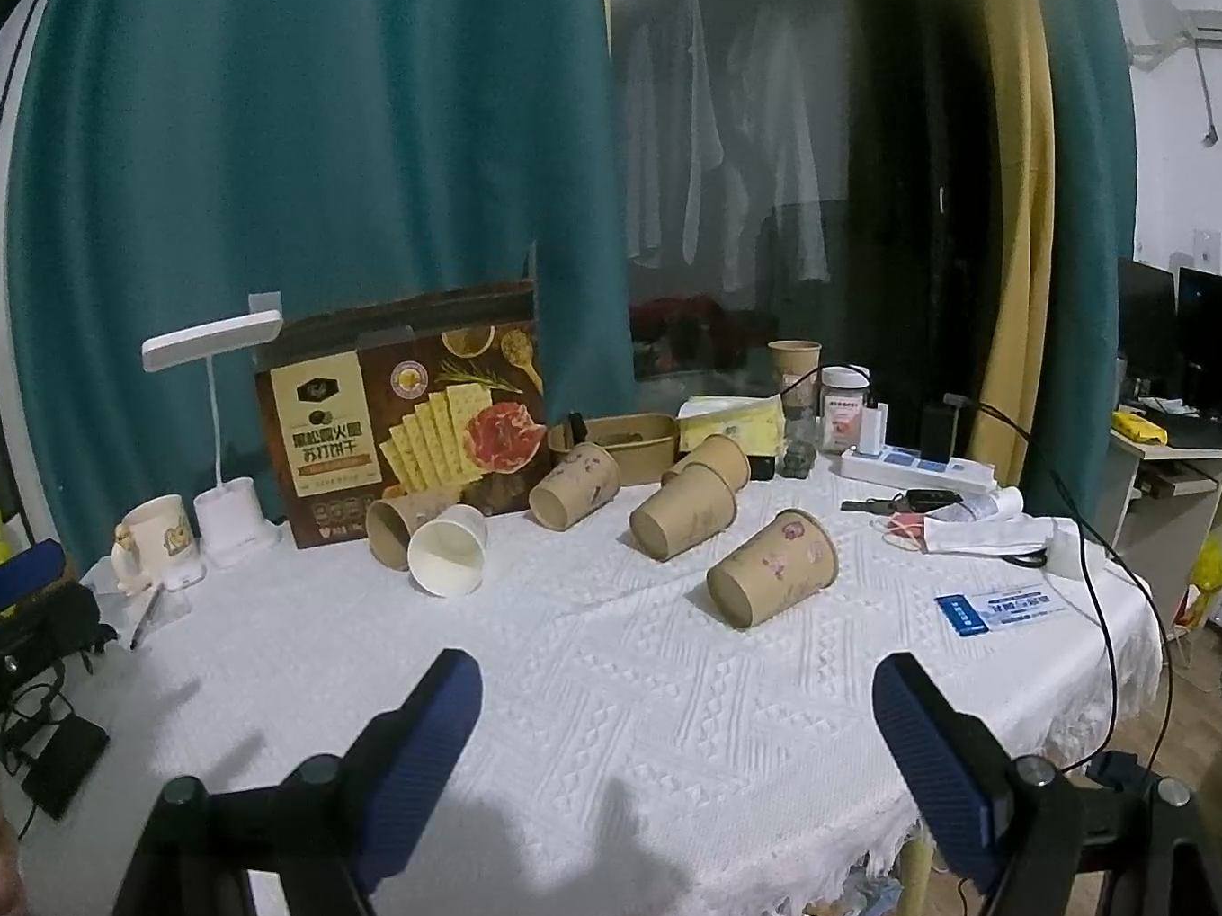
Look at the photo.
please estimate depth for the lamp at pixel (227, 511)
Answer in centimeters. 51.8 centimeters
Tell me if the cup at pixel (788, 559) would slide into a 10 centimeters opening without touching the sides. yes
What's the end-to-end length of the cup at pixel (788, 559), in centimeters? 9.9 centimeters
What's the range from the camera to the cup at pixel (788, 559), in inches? 15.8 inches
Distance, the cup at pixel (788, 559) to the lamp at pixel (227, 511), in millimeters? 646 millimeters
